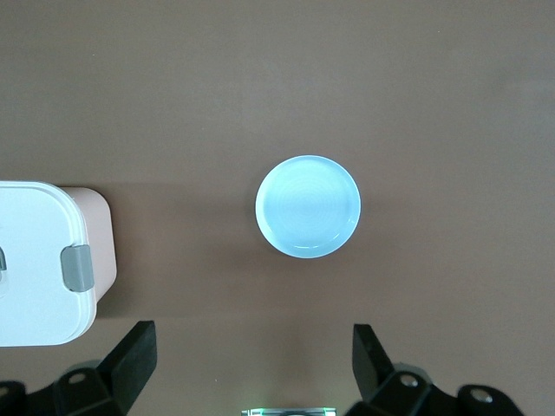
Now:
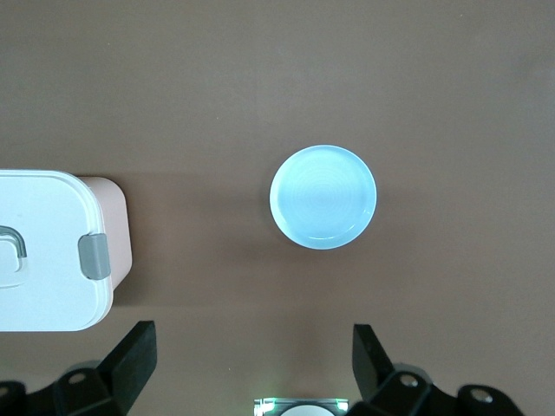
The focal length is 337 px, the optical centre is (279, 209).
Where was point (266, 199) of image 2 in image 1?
[252, 209]
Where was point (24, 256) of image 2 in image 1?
[4, 268]
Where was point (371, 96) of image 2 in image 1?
[354, 108]
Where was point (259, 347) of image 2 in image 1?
[246, 358]
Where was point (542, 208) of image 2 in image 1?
[519, 215]
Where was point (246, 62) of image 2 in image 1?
[231, 74]
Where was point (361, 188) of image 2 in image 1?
[345, 197]
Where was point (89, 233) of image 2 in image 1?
[72, 245]
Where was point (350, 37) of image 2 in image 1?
[333, 51]
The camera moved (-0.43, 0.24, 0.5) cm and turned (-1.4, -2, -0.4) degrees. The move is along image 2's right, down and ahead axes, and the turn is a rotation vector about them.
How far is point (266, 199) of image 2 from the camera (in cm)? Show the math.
Match in image 1: (252, 209)
Lens distortion: small
Corrected for the turn = (252, 209) rotated by (1.4, 2, 0.4) degrees = (264, 201)
Disparity in x = 264 − 266 = -2 px, too small to triangulate
Depth ≈ 60.4 cm
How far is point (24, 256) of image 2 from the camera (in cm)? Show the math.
Match in image 1: (4, 268)
Lens distortion: small
Corrected for the turn = (4, 268) rotated by (1.4, 2, 0.4) degrees = (24, 256)
Disparity in x = 24 − 24 = 0 px, too small to triangulate
Depth ≈ 46.5 cm
